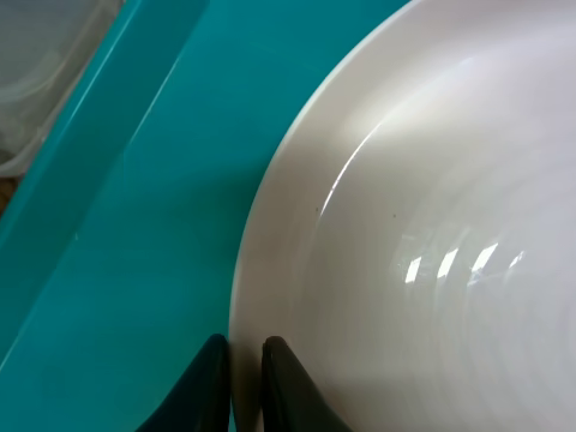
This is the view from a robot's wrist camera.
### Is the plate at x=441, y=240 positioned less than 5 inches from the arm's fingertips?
yes

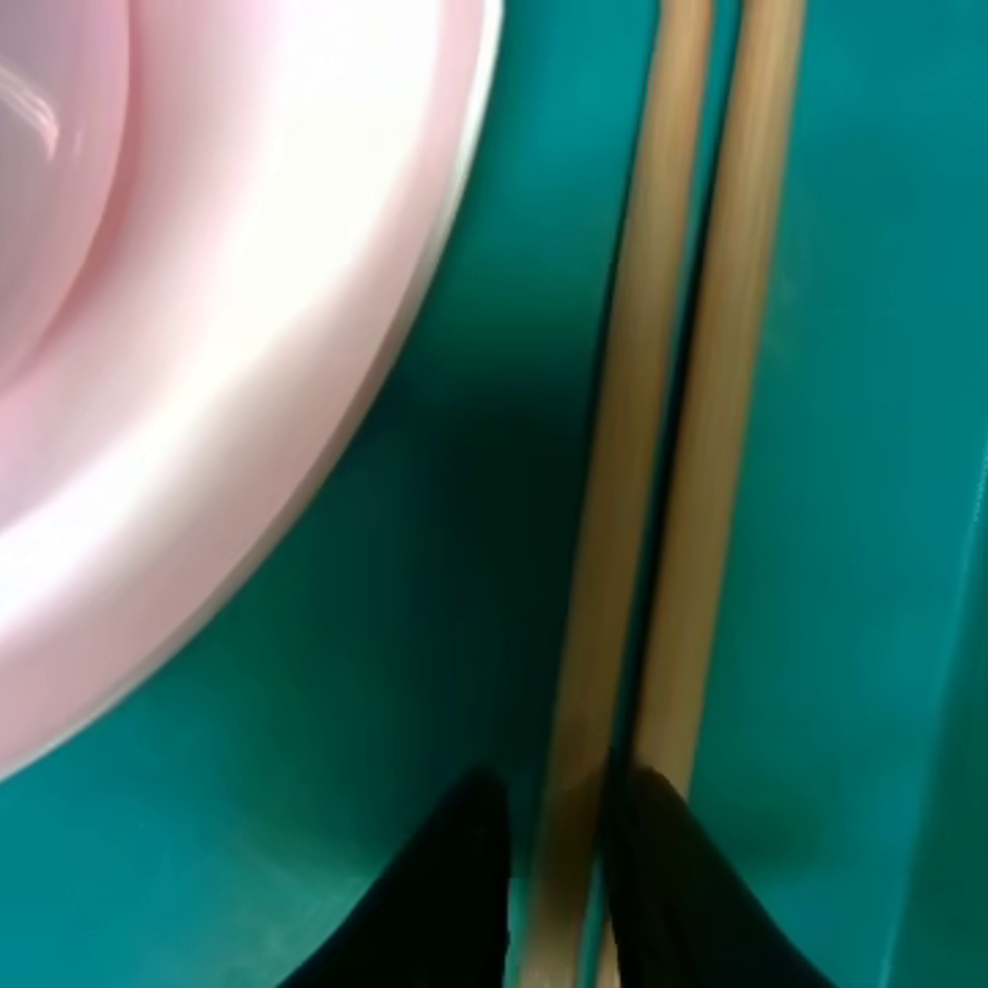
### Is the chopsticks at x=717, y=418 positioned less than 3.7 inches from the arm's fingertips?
yes

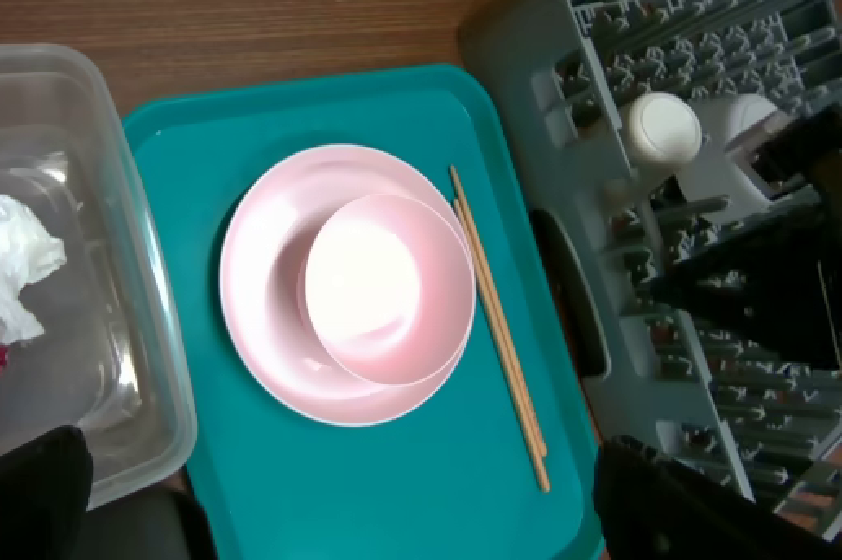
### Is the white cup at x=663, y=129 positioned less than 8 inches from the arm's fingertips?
no

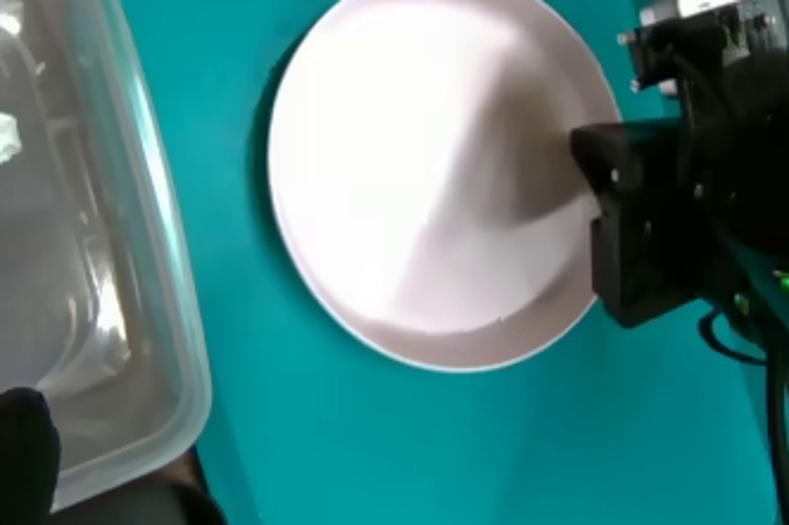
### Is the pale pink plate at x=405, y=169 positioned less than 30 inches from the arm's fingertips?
yes

